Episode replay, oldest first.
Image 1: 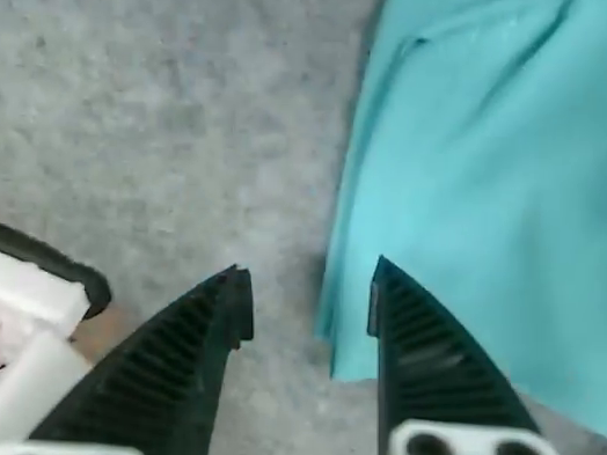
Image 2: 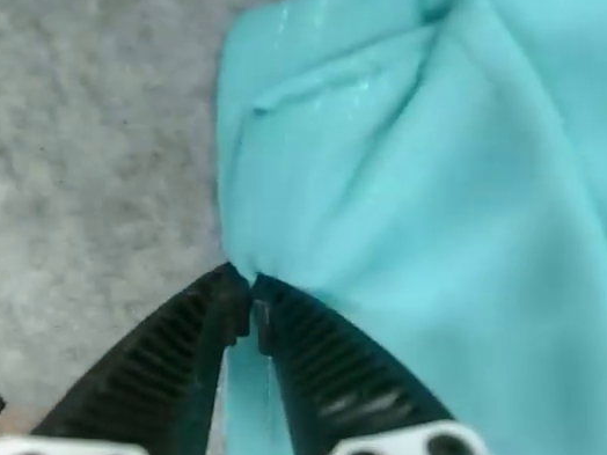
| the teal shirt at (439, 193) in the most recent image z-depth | 4.3 in. |
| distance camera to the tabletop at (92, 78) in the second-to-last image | 5.2 in. |
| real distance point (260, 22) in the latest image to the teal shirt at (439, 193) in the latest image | 2.0 in. |
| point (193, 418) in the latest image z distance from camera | 3.6 in. |
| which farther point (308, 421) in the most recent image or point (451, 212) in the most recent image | Point (451, 212) in the most recent image. |
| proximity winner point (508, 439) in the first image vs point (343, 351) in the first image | Point (508, 439) in the first image. |
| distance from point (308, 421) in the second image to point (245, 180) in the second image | 1.9 in. |
